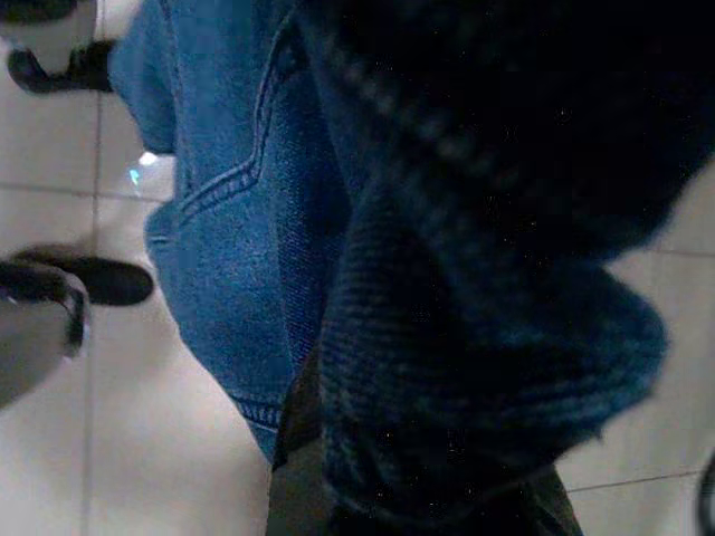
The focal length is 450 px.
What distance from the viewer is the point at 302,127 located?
91mm

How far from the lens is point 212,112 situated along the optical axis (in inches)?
4.71

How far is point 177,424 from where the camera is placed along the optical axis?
0.642 metres

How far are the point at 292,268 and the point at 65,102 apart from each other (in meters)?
0.623

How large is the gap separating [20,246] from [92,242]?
0.269ft

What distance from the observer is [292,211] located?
3.77 inches

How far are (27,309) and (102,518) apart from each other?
493 mm

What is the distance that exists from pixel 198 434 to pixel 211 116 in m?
0.627

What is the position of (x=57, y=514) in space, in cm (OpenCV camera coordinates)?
(-40.2, 33.9, 61.5)

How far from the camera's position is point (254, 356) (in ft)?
0.371

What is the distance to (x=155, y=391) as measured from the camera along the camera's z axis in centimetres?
63.1

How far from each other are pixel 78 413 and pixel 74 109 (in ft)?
1.325

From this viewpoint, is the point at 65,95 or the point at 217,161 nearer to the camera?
the point at 217,161

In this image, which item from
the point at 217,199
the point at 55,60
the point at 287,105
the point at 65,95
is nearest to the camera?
the point at 287,105

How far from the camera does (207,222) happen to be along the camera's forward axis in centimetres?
12.0

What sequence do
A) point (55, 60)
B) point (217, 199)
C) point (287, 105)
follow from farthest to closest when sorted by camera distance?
point (55, 60) → point (217, 199) → point (287, 105)

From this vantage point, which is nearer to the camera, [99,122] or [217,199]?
[217,199]

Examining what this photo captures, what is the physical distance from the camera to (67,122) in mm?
575

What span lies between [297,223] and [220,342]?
44 millimetres

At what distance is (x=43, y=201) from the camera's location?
1.902ft

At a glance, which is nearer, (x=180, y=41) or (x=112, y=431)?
(x=180, y=41)

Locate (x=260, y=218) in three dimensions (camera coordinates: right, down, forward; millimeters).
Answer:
(-22, -11, 106)

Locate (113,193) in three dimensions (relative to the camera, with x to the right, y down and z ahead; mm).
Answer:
(-319, -96, 599)
